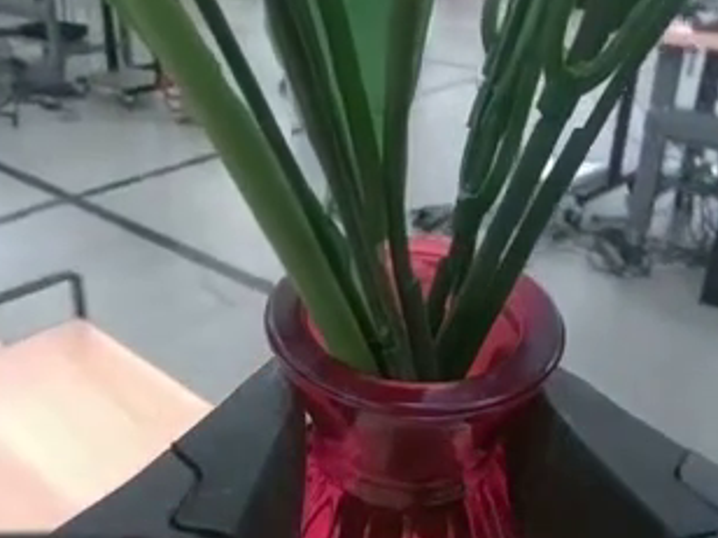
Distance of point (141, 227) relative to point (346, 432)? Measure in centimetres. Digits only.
310.1
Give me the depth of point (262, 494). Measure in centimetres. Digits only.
6.7
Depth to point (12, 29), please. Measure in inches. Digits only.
198.3
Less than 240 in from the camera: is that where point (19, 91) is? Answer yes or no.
Yes.
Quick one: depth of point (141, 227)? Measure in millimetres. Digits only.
3056
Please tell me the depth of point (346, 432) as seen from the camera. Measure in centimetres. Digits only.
9.2
